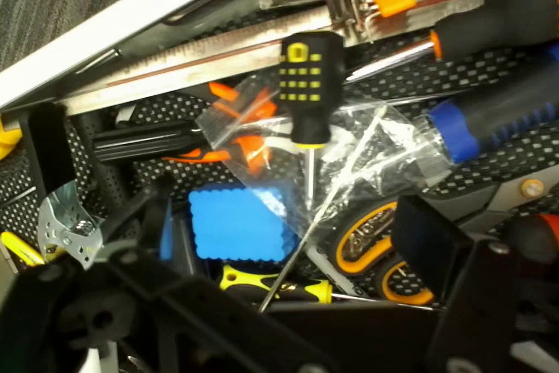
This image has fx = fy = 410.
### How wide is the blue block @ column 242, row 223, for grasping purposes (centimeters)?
6.1

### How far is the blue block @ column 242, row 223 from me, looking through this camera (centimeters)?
24.7

